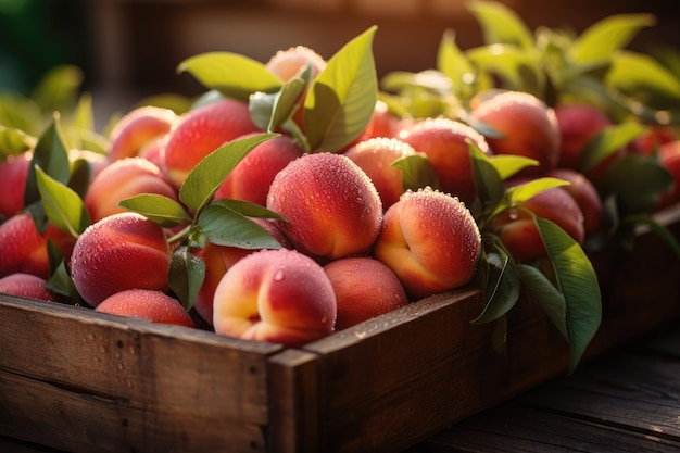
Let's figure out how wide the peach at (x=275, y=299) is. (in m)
0.068m

